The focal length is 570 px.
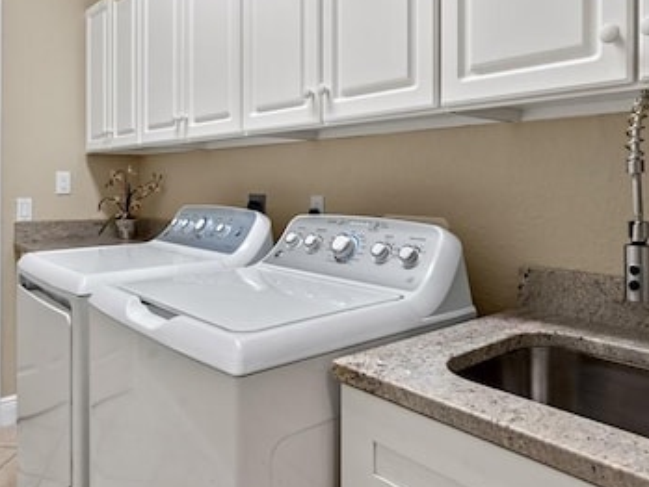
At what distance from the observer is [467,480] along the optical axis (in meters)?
0.85

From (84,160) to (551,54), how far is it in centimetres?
253

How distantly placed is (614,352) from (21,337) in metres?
1.66

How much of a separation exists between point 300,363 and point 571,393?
0.58 m

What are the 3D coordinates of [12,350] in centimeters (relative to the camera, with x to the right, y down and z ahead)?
(-152, 51, 278)

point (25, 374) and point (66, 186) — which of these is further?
point (66, 186)

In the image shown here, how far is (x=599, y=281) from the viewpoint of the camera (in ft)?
4.23

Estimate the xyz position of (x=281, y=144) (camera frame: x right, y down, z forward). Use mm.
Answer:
(-162, -378, 2106)

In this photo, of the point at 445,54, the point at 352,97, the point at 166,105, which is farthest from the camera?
the point at 166,105

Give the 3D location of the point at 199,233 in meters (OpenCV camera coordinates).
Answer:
(-0.45, -0.04, 2.05)

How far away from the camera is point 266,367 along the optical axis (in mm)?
966

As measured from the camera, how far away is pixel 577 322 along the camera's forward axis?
1294mm

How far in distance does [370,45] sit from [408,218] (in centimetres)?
50

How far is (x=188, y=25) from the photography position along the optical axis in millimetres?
1961

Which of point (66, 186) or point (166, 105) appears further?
point (66, 186)

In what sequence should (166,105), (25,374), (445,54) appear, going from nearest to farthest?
(445,54)
(25,374)
(166,105)

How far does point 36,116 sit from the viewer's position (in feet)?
9.00

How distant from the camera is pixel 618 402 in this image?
3.77ft

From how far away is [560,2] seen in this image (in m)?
1.00

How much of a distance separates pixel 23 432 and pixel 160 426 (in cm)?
99

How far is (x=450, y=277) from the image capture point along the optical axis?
1.31 meters

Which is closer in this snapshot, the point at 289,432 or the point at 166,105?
the point at 289,432

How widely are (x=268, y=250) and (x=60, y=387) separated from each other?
28.2 inches
